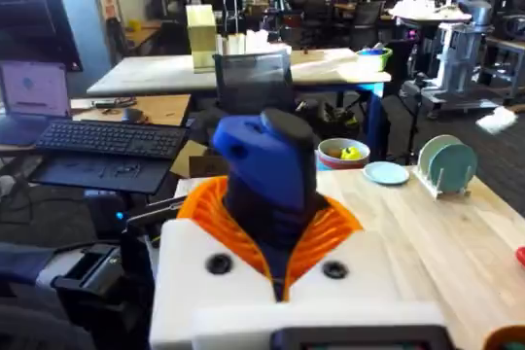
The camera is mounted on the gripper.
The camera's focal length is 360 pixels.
Estimate how far from the lens the dish rack seen at (444, 165) is.
About 81.4 centimetres.
What length does the keyboard seen at (115, 138) have?
About 43.7 centimetres.
Need depth of the wooden table seen at (444, 244) from the camera.
About 69.0 centimetres.
